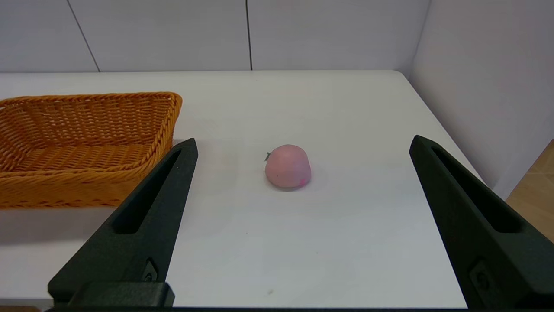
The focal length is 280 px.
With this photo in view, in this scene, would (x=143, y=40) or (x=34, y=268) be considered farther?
(x=143, y=40)

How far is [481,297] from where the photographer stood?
0.077 metres

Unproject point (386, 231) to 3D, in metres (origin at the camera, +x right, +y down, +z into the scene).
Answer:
(0.124, 0.084, 0.317)

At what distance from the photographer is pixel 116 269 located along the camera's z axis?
0.065 meters

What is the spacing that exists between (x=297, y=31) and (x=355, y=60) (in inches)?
6.09

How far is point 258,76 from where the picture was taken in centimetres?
66.3

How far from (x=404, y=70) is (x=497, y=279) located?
2.306 feet

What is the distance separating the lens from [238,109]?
1.780 ft

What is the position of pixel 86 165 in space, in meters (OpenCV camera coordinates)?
(-0.285, 0.011, 0.414)

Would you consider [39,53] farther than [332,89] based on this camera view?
Yes

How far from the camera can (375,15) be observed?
0.601 meters

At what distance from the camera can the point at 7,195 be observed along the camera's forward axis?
32.4cm

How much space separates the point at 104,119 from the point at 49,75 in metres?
0.441

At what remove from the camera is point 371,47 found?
25.43 inches

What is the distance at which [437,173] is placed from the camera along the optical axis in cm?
10.2

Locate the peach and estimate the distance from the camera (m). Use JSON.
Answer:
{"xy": [288, 166], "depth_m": 0.345}

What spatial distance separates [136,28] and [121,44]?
0.061m
